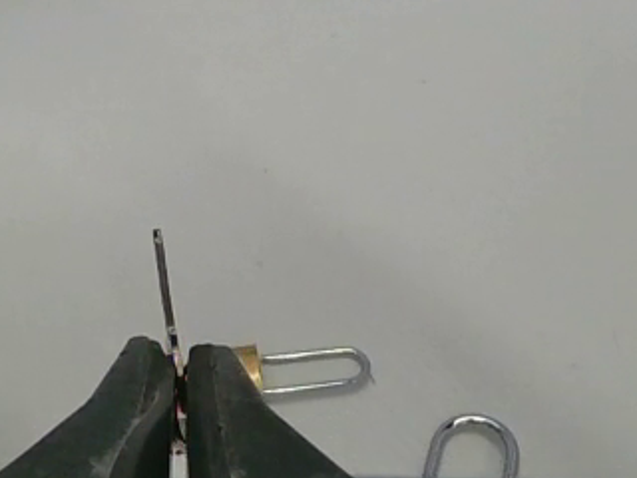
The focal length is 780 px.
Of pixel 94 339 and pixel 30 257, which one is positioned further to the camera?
pixel 30 257

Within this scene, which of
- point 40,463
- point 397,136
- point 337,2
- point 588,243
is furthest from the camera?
point 337,2

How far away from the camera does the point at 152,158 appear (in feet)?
1.590

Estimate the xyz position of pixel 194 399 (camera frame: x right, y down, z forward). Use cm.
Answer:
(-1.8, 2.3, 10.8)

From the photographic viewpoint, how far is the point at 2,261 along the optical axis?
0.434 m

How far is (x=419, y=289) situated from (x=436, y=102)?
0.477 feet

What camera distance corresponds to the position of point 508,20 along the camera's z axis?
566 millimetres

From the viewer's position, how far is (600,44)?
0.548m

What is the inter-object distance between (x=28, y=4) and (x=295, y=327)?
0.360 m

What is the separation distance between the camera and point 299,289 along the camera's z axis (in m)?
0.425

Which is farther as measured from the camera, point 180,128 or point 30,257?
point 180,128

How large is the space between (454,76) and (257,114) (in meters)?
0.131

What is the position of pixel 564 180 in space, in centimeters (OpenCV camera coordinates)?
(13.8, -3.3, 47.4)

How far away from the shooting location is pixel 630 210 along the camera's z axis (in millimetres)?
460

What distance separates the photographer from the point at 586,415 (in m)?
0.383

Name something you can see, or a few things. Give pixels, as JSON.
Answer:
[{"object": "thin key blade", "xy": [162, 279]}]

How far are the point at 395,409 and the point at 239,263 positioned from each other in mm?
117

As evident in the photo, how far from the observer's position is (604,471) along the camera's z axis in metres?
0.367
